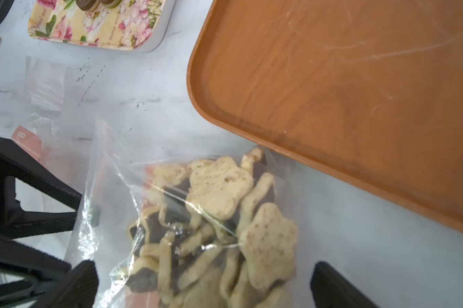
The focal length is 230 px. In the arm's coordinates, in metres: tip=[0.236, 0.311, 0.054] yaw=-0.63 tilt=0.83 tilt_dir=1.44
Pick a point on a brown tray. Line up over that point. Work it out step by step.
Brown tray: pixel (367, 60)
Going straight down, the gripper lands at: (205, 278)
Error right in the image: about 0.072 m
Error up in the image: about 0.093 m
Image right, in the arm's axes = (cos(yaw), sin(yaw)) = (cos(-0.63), sin(-0.63)) = (0.808, -0.589)
Image up, in the arm's axes = (-sin(yaw), cos(yaw)) = (0.589, 0.808)
Move = error right * image right + error up * image up = 0.072 * (0.808, -0.589) + 0.093 * (0.589, 0.808) = (0.113, 0.033) m
Goal = tip + move = (0.236, 0.311) + (0.113, 0.033) = (0.349, 0.344) m
Distance to move = sqrt(0.113^2 + 0.033^2) = 0.118 m
Lined up before moving (within 0.02 m)? 0.118 >= 0.02, so no
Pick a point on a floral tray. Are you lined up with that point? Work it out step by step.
Floral tray: pixel (121, 27)
Going straight down, the gripper lands at: (205, 278)
Error right in the image: about -0.103 m
Error up in the image: about 0.176 m
Image right, in the arm's axes = (cos(yaw), sin(yaw)) = (cos(-0.63), sin(-0.63)) = (0.808, -0.589)
Image up, in the arm's axes = (-sin(yaw), cos(yaw)) = (0.589, 0.808)
Move = error right * image right + error up * image up = -0.103 * (0.808, -0.589) + 0.176 * (0.589, 0.808) = (0.020, 0.203) m
Goal = tip + move = (0.236, 0.311) + (0.020, 0.203) = (0.256, 0.514) m
Distance to move = sqrt(0.020^2 + 0.203^2) = 0.204 m
Lined up (within 0.02 m)? 0.204 >= 0.02, so no
